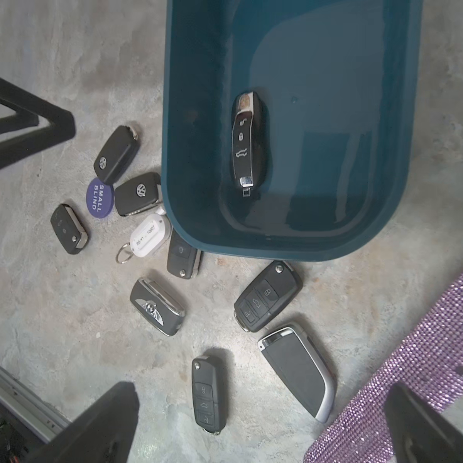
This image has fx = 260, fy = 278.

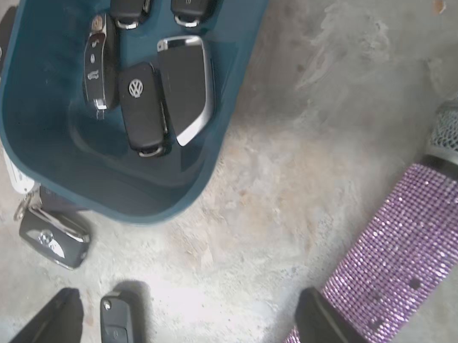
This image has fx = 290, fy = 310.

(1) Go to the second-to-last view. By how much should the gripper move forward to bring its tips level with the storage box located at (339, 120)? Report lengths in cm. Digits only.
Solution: 17
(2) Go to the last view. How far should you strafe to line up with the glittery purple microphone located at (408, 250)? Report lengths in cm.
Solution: right by 11
